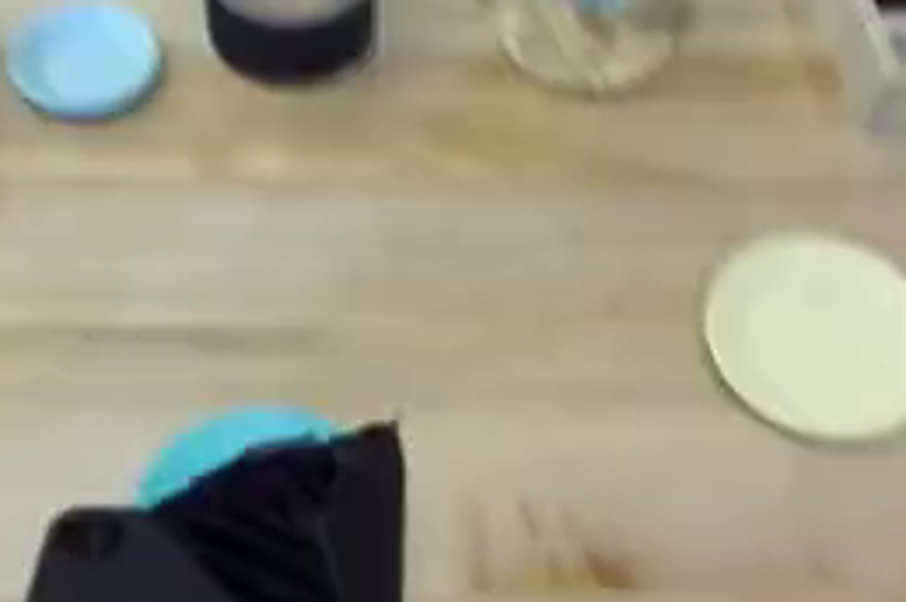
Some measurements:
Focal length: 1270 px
The blue plate at pixel (82, 47) width?
(A) 30 cm
(B) 8 cm
(C) 16 cm
B
The blue plate at pixel (82, 47) is how far from the camera?
(A) 43 cm
(B) 113 cm
(C) 70 cm
(D) 183 cm
C
